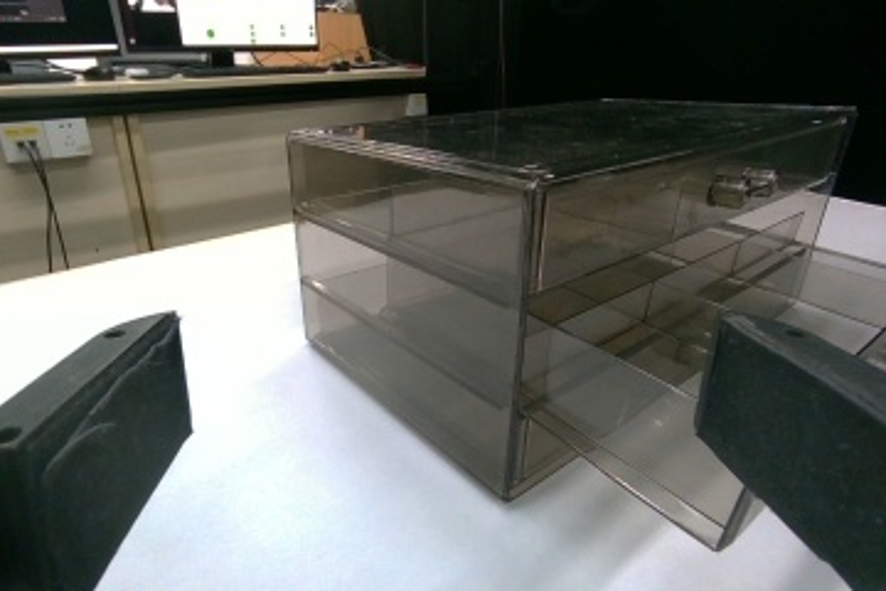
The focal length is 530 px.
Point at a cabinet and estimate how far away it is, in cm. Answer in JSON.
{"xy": [552, 247], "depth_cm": 14.1}
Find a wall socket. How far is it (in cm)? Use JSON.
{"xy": [43, 136], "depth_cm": 99.0}
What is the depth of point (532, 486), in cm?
17.5
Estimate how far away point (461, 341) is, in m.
0.168
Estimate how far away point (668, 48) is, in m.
0.846
